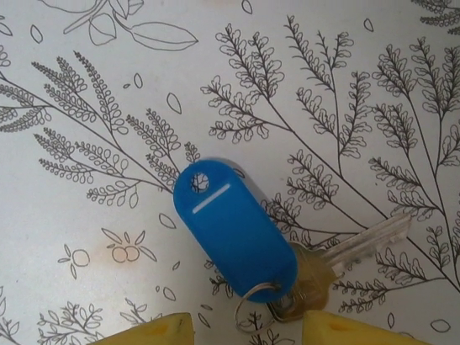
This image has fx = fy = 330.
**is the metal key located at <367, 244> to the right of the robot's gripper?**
Yes.

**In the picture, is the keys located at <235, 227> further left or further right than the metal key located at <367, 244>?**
Left.

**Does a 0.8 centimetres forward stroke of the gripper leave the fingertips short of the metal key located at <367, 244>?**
Yes.

